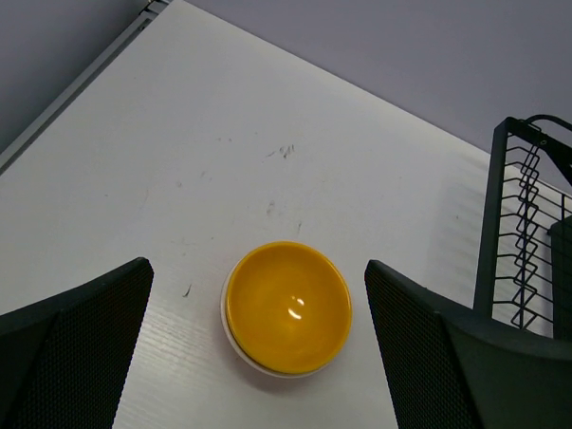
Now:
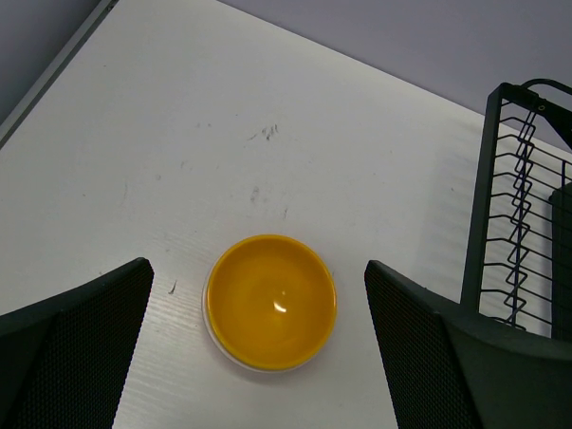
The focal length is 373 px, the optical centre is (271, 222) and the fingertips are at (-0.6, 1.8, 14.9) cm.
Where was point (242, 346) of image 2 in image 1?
[259, 350]
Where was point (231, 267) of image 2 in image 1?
[249, 272]
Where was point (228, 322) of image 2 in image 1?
[245, 326]
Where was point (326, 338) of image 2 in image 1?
[341, 346]
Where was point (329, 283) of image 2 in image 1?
[344, 290]
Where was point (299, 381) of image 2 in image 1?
[309, 392]
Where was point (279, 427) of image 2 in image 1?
out of view
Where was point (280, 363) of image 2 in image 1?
[296, 368]
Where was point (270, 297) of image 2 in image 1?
[285, 304]
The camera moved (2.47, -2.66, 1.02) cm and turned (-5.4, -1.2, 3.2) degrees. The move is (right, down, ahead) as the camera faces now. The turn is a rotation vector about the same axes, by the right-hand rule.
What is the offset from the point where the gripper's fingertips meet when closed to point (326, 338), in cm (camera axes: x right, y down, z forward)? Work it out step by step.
In image 1: (341, 346)
Lens distortion: small
Without the rotation = (341, 346) rotated by (5.4, 1.2, -3.2) degrees = (353, 304)
Parallax in y = 304 − 338 = -34 px
Pixels from centre = 304 − 222 = 82 px
Depth = (focal length × move down − pixels from centre × move ahead) ÷ parallax = (373 × (-2.66) − 82 × 1.02) ÷ (-34) = (-992.18 − 83.64) ÷ (-34) = -1075.82 ÷ (-34) = 31.6 cm
Right of the camera = (x − centre x) × depth ÷ focal length = (326 − 271) × 31.6 ÷ 373 = 4.7 cm
Down from the camera = (y − centre y) × depth ÷ focal length = (338 − 222) × 31.6 ÷ 373 = 9.8 cm
Offset = (right, down, depth) − fingertips = (4.7, 9.8, 31.6) − (-0.6, 1.8, 14.9) = (5.3, 8.0, 16.7) cm
Between the fingers? no
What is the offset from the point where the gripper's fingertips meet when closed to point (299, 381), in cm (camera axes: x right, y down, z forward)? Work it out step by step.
In image 1: (309, 392)
Lens distortion: small
Without the rotation = (309, 392) rotated by (5.4, 1.2, -3.2) degrees = (324, 349)
Parallax in y = 349 − 381 = -32 px
Pixels from centre = 349 − 222 = 127 px
Depth = (focal length × move down − pixels from centre × move ahead) ÷ parallax = (373 × (-2.66) − 127 × 1.02) ÷ (-32) = (-992.18 − 129.54) ÷ (-32) = -1121.72 ÷ (-32) = 35.1 cm
Right of the camera = (x − centre x) × depth ÷ focal length = (299 − 271) × 35.1 ÷ 373 = 2.6 cm
Down from the camera = (y − centre y) × depth ÷ focal length = (381 − 222) × 35.1 ÷ 373 = 15.0 cm
Offset = (right, down, depth) − fingertips = (2.6, 15.0, 35.1) − (-0.6, 1.8, 14.9) = (3.2, 13.2, 20.2) cm
Between the fingers? no
